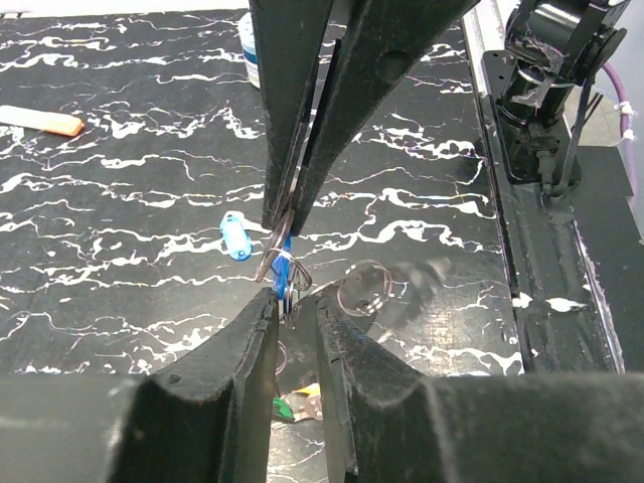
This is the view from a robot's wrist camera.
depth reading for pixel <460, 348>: 36.6 cm
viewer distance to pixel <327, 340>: 10.0 cm
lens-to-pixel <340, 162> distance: 47.0 cm
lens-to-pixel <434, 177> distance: 45.6 cm
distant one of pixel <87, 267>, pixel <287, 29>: Pixel <87, 267>
